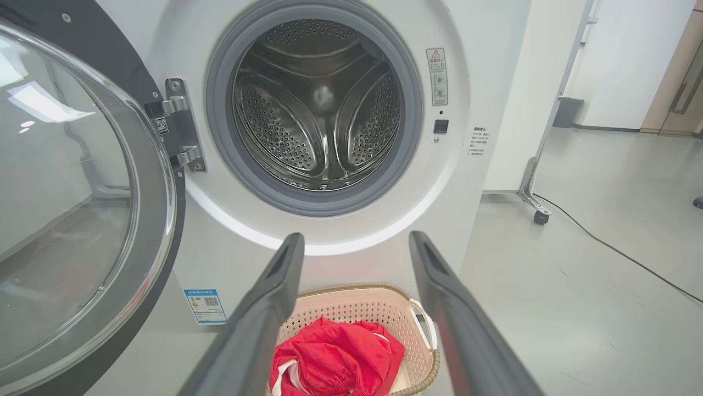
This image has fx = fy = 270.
How distant is point (527, 352) from the basket near (362, 308)? -> 48.4 cm
How far off is the basket near (362, 308) from whoever took this picture? -> 58.4 cm
Depth reading at point (56, 194)? -> 25.5 cm
What's the z-distance of point (82, 138) from the camera? -> 26.4 cm
Distance of point (68, 78) from the lens? -> 23.4 cm
Distance between point (344, 346) and point (158, 350) please -> 36.6 cm
Tell me: point (527, 352) or point (374, 267), which is nearer the camera? -> point (374, 267)
Tell me the distance from the camera to point (344, 346). -> 50.8 cm
